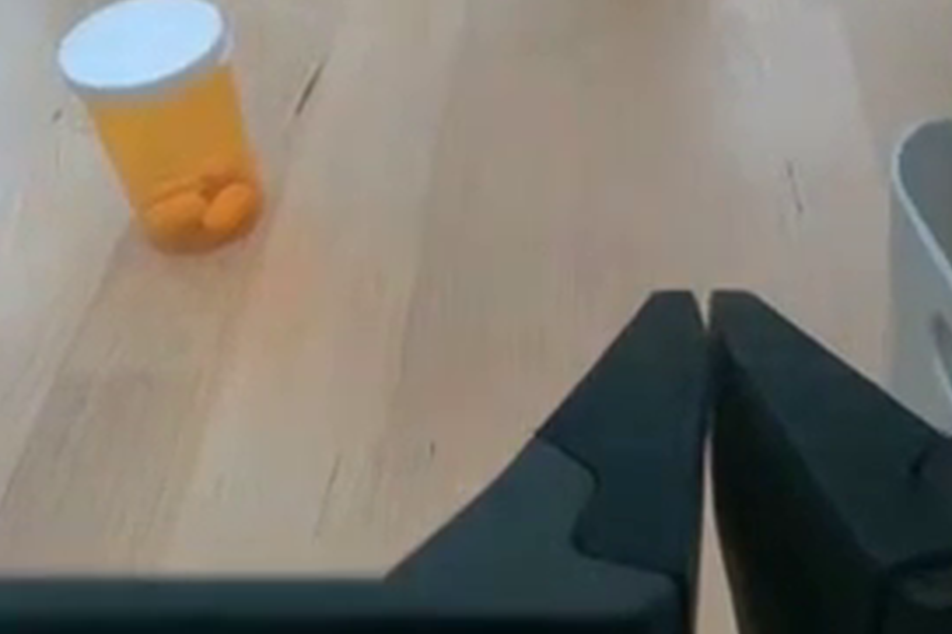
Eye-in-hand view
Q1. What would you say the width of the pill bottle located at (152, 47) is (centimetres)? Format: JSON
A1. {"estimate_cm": 4.0}

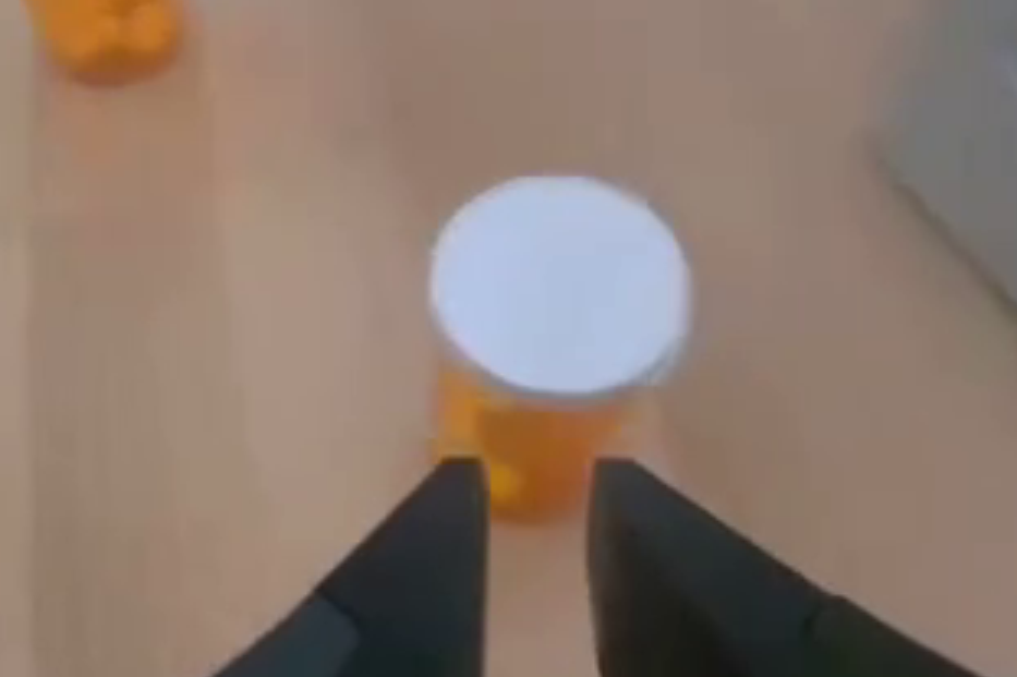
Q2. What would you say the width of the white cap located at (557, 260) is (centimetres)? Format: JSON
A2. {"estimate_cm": 4.6}

